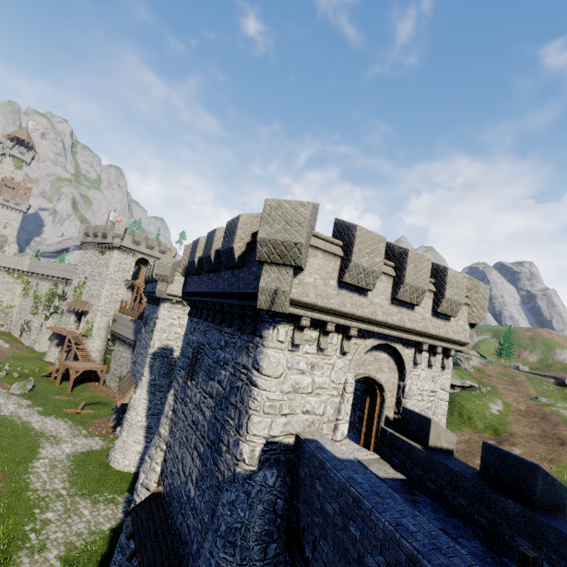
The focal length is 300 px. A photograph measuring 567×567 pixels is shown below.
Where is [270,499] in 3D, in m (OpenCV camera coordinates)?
(-0.35, 5.95, 8.08)

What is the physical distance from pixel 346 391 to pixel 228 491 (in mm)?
4573

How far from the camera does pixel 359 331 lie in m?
10.4

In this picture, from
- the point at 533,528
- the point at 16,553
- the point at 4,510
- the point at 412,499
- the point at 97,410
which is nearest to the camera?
the point at 533,528

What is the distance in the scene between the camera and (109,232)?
4612cm

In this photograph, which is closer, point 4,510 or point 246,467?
point 246,467

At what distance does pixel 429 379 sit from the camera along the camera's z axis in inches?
490

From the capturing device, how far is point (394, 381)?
1171cm

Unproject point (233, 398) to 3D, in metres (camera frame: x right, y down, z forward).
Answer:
(-1.61, 3.74, 9.53)

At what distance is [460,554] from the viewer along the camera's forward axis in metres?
4.73

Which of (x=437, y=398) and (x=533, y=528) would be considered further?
(x=437, y=398)

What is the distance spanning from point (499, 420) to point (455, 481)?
4196 cm

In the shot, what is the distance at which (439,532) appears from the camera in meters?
5.21

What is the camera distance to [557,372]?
6527cm

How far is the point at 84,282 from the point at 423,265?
52278 mm

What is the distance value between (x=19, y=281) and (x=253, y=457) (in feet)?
258

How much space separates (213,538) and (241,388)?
390 centimetres

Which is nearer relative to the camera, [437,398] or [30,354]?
[437,398]

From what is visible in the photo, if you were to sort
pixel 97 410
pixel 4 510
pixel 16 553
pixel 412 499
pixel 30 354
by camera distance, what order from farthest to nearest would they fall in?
1. pixel 30 354
2. pixel 97 410
3. pixel 4 510
4. pixel 16 553
5. pixel 412 499

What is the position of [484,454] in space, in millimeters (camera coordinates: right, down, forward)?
(5441, 4642, 7913)

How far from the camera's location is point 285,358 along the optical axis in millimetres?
8810

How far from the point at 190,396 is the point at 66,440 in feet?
71.5

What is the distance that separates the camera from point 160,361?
25.5 meters
